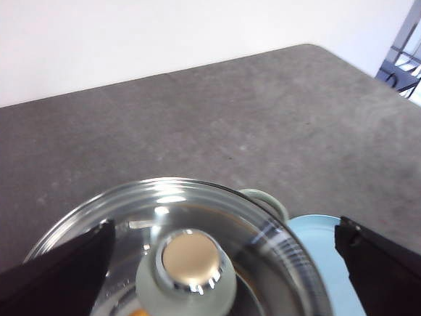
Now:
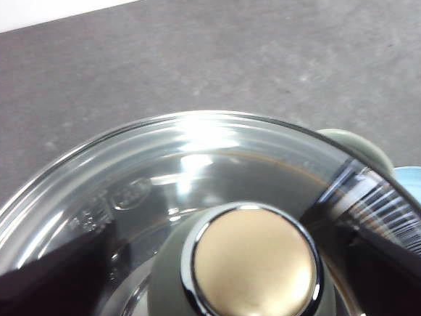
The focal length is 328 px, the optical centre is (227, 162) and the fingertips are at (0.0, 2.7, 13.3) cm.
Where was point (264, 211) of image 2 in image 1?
[199, 234]
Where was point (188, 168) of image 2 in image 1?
[158, 216]
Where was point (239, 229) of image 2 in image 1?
[186, 242]
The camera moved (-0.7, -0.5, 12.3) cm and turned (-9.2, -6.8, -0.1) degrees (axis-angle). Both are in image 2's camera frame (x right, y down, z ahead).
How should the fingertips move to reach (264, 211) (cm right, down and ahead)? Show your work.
Same point in image 1: (199, 234)
Lens distortion: small
Corrected for the turn = (199, 234) rotated by (9.2, 6.8, 0.1) degrees = (238, 180)
Disparity in y = 180 − 211 = -31 px
Pixels from centre = 180 − 162 = 18 px
Depth = (focal length × move down − pixels from centre × move ahead) ÷ disparity = (328 × (-0.5) − 18 × 12.3) ÷ (-31) = (-164 − 221.4) ÷ (-31) = -385.4 ÷ (-31) = 12.4 cm
Right of the camera = (x − centre x) × depth ÷ focal length = (264 − 227) × 12.4 ÷ 328 = 1.4 cm
Down from the camera = (y − centre y) × depth ÷ focal length = (211 − 162) × 12.4 ÷ 328 = 1.9 cm
Offset = (right, down, depth) − fingertips = (1.4, 1.9, 12.4) − (0.0, 2.7, 13.3) = (1.4, -0.8, -0.9) cm
Would the fingertips close on that exact spot? maybe
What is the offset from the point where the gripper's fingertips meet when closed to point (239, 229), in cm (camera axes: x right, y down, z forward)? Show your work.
Same point in image 1: (186, 242)
Lens distortion: small
Corrected for the turn = (186, 242) rotated by (9.2, 6.8, 0.1) degrees = (226, 187)
Disparity in y = 187 − 229 = -42 px
Pixels from centre = 187 − 162 = 25 px
Depth = (focal length × move down − pixels from centre × move ahead) ÷ disparity = (328 × (-0.5) − 25 × 12.3) ÷ (-42) = (-164 − 307.5) ÷ (-42) = -471.5 ÷ (-42) = 11.2 cm
Right of the camera = (x − centre x) × depth ÷ focal length = (239 − 227) × 11.2 ÷ 328 = 0.4 cm
Down from the camera = (y − centre y) × depth ÷ focal length = (229 − 162) × 11.2 ÷ 328 = 2.3 cm
Offset = (right, down, depth) − fingertips = (0.4, 2.3, 11.2) − (0.0, 2.7, 13.3) = (0.4, -0.4, -2.1) cm
Would the fingertips close on that exact spot? maybe
